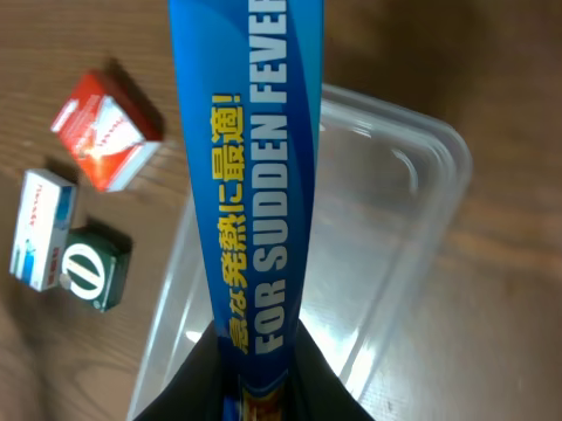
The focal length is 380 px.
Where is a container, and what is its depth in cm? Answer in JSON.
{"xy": [395, 161], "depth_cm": 27.1}
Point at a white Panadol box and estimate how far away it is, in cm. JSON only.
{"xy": [49, 192], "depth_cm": 37.2}
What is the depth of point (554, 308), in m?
0.24
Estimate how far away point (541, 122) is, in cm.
23.5
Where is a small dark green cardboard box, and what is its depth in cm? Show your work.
Pixel: (93, 261)
Endpoints: (62, 261), (126, 278)
Apparent size = √((126 − 62)² + (278 − 261)²) = 66 px
Real size ≈ 6.6 cm
Distance = focal length × real size ÷ apparent size = 380 × 6.6 ÷ 66 = 38.0 cm
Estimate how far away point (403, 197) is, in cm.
27.2
